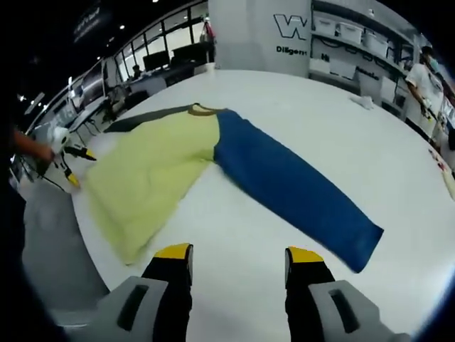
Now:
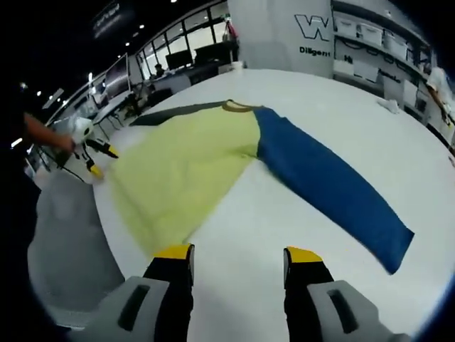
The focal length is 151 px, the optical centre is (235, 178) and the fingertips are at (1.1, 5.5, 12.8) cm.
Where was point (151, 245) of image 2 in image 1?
[124, 250]
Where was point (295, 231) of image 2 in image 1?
[249, 233]
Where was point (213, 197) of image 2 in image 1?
[172, 202]
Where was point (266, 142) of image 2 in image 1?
[224, 146]
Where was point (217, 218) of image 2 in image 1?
[174, 222]
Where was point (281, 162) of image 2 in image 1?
[237, 165]
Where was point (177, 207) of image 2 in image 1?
[142, 213]
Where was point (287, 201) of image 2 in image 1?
[241, 204]
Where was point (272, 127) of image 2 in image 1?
[232, 129]
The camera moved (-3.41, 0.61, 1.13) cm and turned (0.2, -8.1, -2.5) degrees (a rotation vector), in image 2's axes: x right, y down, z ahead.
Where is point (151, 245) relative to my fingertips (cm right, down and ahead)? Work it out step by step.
Same point in image 1: (124, 250)
Lens distortion: too large to triangulate
Depth ≈ 17.0 cm
Right of the camera ≈ -11.7 cm
Down from the camera ≈ 9.3 cm
Offset = (right, down, depth) − fingertips = (-11.7, 9.3, 17.0) − (1.1, 5.5, 12.8) = (-12.8, 3.8, 4.2) cm
Between the fingers? no
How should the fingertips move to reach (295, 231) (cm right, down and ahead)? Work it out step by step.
Same point in image 1: (249, 233)
Lens distortion: too large to triangulate
Depth ≈ 16.2 cm
Right of the camera ≈ 7.1 cm
Down from the camera ≈ 6.4 cm
Offset = (right, down, depth) − fingertips = (7.1, 6.4, 16.2) − (1.1, 5.5, 12.8) = (6.0, 0.9, 3.4) cm
Between the fingers? no
